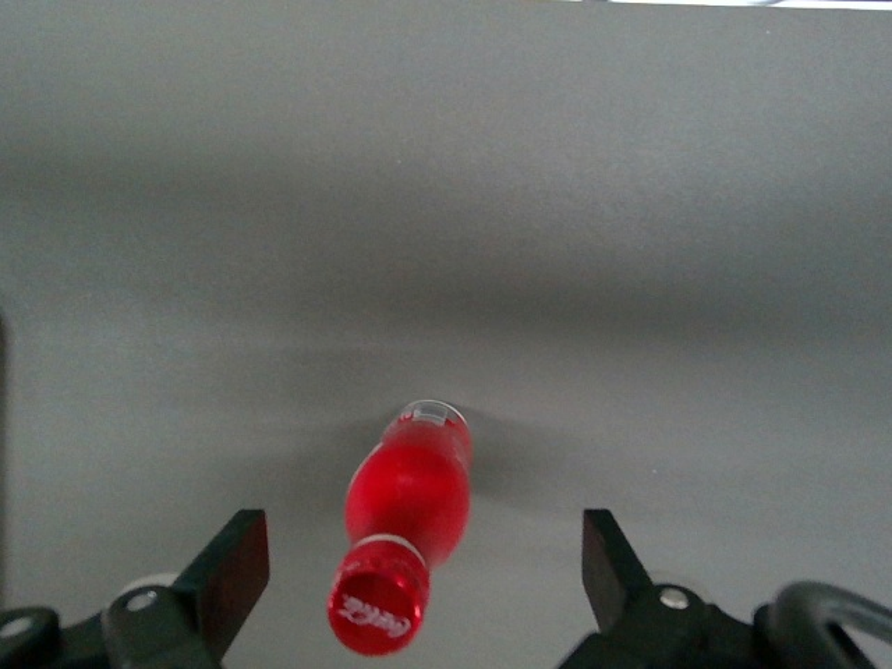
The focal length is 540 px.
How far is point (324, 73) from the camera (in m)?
0.32
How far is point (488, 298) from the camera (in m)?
0.32
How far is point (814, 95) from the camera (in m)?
0.31
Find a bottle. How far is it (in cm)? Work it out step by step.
Location: (407, 509)
Opposite edges: (344, 517), (460, 538)
Size in the image = sqrt((460 - 344)^2 + (538 - 517)^2) = 118 px
Actual size: about 4.4 cm
Depth = focal length * actual size / size in the image = 540 * 4.4 / 118 = 20.1 cm
